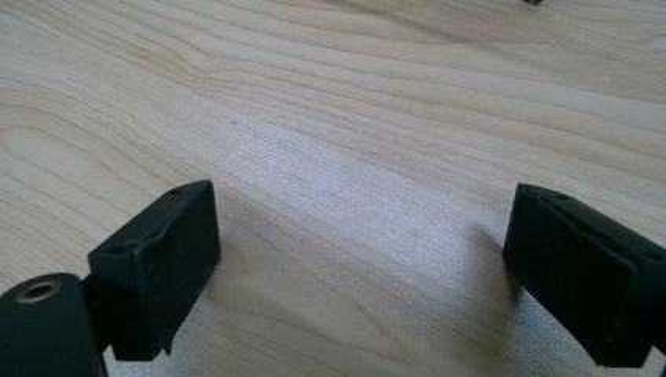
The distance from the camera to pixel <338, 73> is 0.13m.
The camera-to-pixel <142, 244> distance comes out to 0.06m.
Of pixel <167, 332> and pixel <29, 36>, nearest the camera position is pixel <167, 332>.
